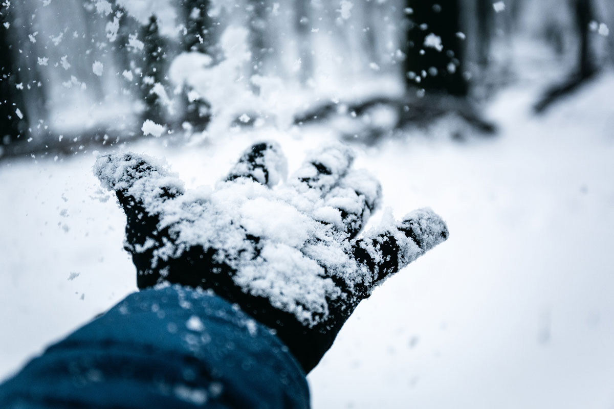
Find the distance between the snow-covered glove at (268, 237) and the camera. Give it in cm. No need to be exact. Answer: ~22 centimeters
